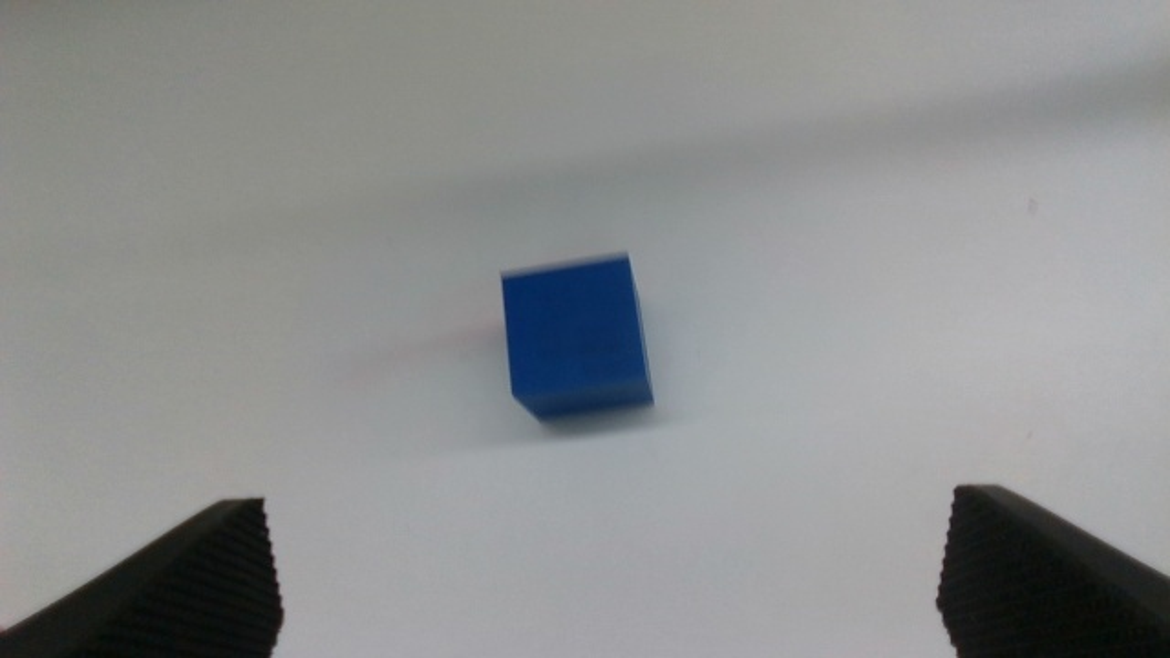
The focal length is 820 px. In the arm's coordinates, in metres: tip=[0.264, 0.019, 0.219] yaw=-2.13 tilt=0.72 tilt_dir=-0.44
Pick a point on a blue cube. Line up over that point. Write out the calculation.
Blue cube: pixel (576, 339)
Where the gripper would land: (659, 612)
Error right in the picture ≈ -0.026 m
Error up in the picture ≈ 0.095 m
Picture right, in the arm's axes = (cos(yaw), sin(yaw)) = (cos(-2.13), sin(-2.13)) = (-0.531, -0.848)
Picture up, in the arm's axes = (-sin(yaw), cos(yaw)) = (0.848, -0.531)
Move = error right · picture right + error up · picture up = -0.026 · (-0.531, -0.848) + 0.095 · (0.848, -0.531) = (0.094, -0.028) m
New position = tip + move = (0.264, 0.019) + (0.094, -0.028) = (0.358, -0.009) m
Distance to move = √(0.094² + (-0.028)²) = 0.098 m
Lined up to begin with (within 0.02 m)? 0.098 ≥ 0.02, so no
